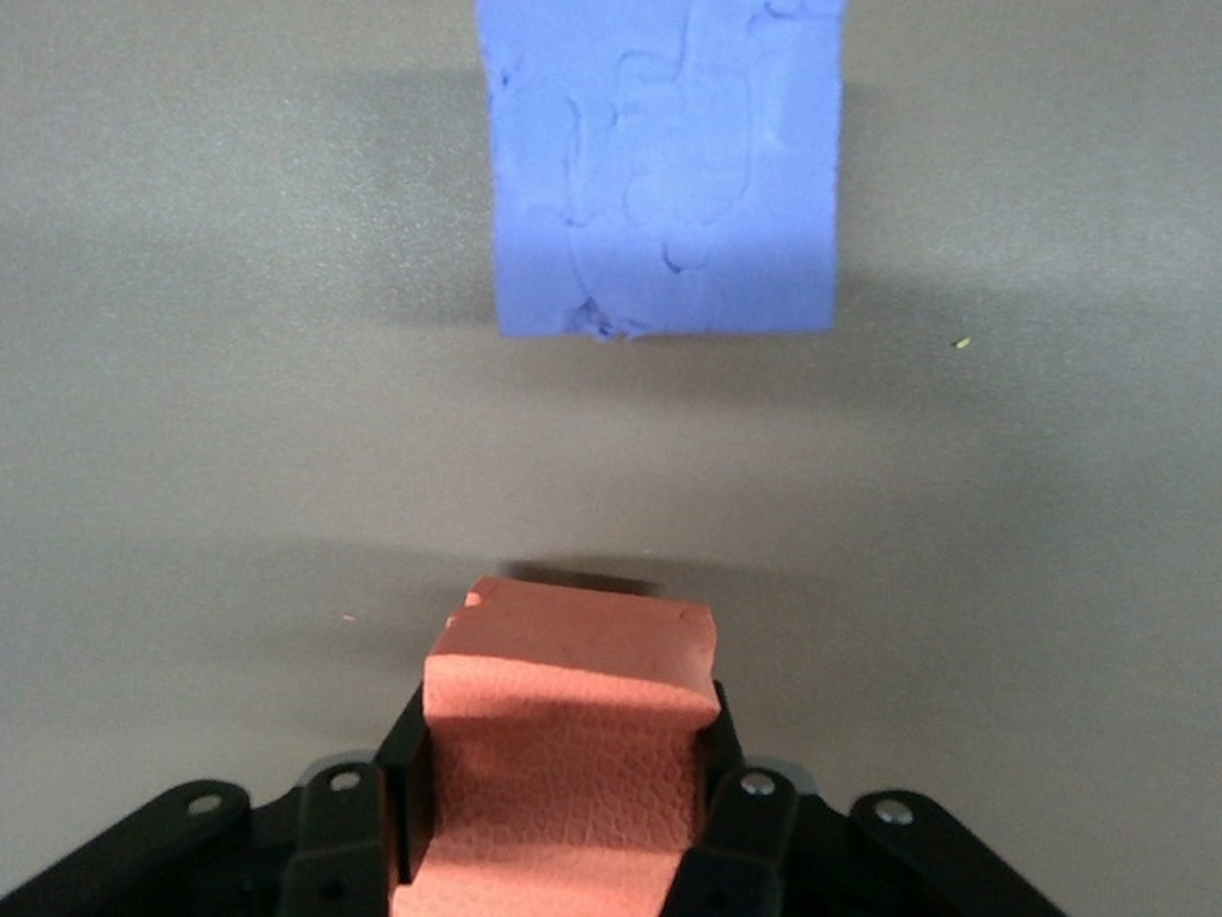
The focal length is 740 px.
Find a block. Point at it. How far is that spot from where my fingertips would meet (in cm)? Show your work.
Where the fingertips would meet: at (570, 746), depth ≈ 16.4 cm
Block: at (669, 128), depth ≈ 12.6 cm
Forward = object depth − fingertip depth = 12.6 − 16.4 = -3.8 cm
Right of the fingertips ≈ 1.9 cm
Down from the fingertips ≈ -12.0 cm
Distance = √(forward² + right² + down²) = √((-3.8)² + 1.9² + (-12.0)²) = 12.7 cm
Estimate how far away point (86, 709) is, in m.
0.217
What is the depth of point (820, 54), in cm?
12.3
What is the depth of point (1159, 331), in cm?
19.2
